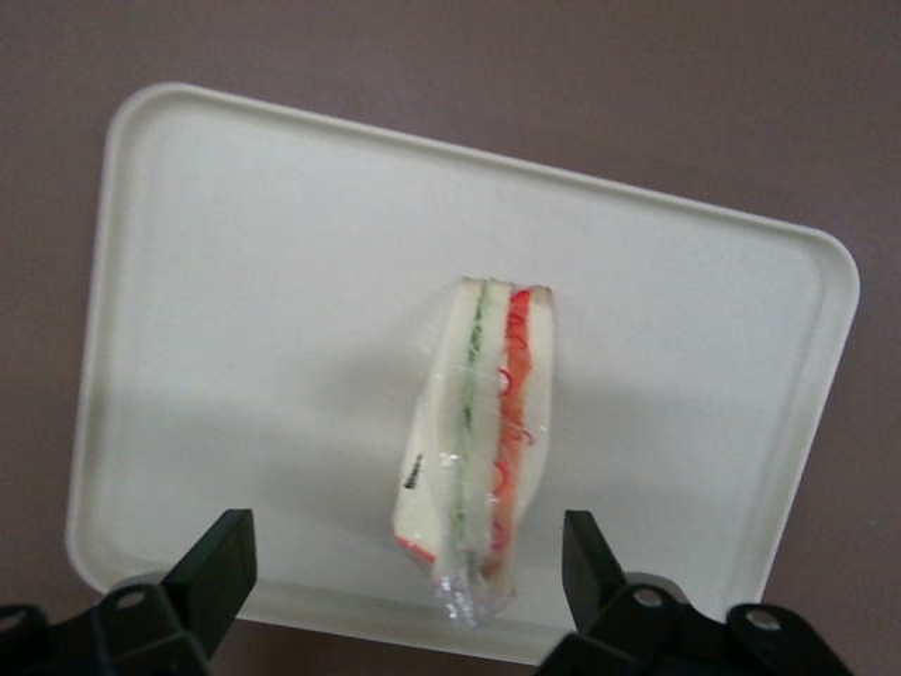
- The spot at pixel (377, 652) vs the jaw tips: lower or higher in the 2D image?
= lower
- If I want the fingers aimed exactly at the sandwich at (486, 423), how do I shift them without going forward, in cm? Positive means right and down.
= (2.6, -0.8)
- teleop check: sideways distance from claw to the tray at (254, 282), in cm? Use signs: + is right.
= -8.8
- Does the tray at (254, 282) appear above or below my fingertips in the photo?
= above
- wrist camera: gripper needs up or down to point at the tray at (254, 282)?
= up
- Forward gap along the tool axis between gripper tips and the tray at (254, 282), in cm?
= 12.4
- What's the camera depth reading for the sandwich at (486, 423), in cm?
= 23.2
